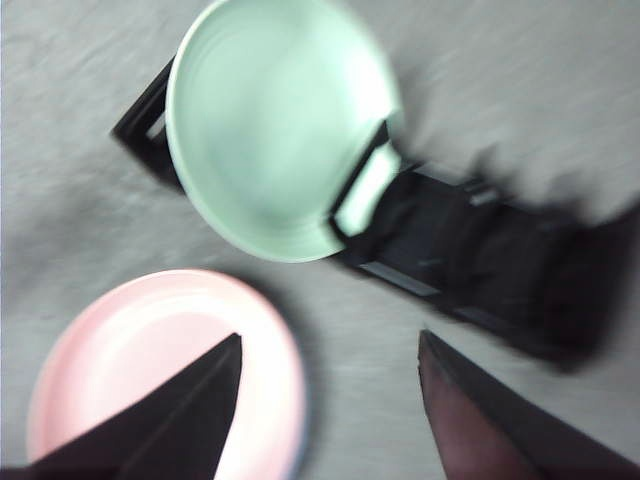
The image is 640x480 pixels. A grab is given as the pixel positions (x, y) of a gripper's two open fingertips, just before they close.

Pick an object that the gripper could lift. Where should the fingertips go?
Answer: [[163, 324], [170, 264]]

